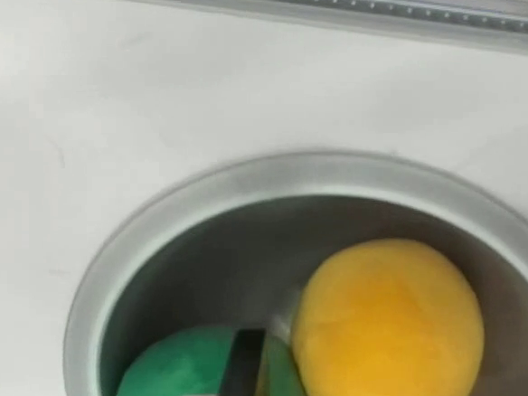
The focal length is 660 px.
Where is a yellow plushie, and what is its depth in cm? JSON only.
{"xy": [387, 326], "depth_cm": 18.9}
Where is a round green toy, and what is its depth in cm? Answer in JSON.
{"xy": [177, 369], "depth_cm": 19.5}
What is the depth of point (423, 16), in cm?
17.5
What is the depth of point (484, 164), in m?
0.166
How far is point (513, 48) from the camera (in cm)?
15.5
